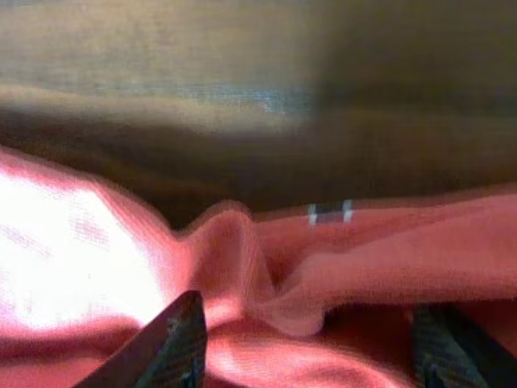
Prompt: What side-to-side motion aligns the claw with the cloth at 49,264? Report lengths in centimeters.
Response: 6.7 cm to the left.

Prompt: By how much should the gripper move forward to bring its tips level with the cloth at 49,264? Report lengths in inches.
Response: About 0.9 in.

